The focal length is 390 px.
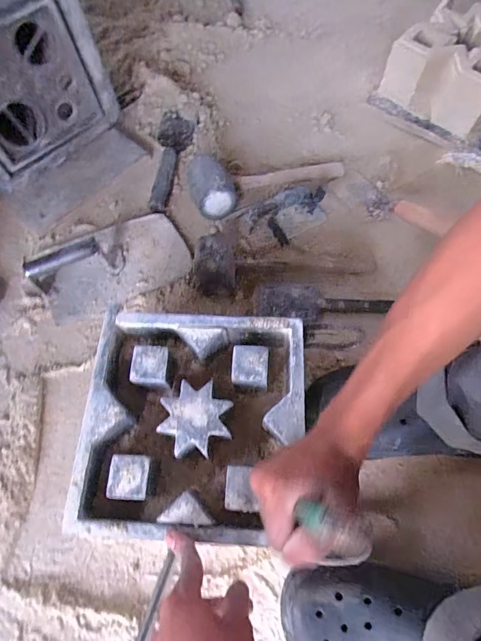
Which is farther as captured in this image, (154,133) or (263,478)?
(154,133)

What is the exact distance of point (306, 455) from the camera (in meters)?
0.312

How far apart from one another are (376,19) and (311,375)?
88.0 cm

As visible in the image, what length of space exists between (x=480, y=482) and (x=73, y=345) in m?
0.574

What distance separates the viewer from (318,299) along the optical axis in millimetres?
595

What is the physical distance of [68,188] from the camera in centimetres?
65.9

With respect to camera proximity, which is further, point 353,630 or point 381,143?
point 381,143

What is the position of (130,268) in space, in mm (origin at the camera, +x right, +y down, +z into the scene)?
(-174, -83, 613)

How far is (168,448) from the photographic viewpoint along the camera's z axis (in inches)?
17.30

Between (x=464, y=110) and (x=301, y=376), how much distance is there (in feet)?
2.051

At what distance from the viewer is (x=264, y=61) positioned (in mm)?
822

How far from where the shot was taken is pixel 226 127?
742 mm

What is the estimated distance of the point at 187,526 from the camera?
0.359 m

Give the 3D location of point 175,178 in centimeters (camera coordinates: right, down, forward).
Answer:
(-11.6, -25.1, 68.5)

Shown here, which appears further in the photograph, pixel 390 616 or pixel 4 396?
pixel 4 396

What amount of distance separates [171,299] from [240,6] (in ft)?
2.445

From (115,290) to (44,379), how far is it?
0.534ft

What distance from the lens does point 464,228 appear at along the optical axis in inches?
11.19

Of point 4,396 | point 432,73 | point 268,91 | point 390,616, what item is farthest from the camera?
point 268,91

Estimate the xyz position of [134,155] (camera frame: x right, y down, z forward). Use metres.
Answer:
(-0.191, -0.299, 0.699)

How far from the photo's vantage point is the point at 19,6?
1.633 feet

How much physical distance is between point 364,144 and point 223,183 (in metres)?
0.335

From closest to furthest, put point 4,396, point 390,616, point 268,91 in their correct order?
point 390,616 → point 4,396 → point 268,91
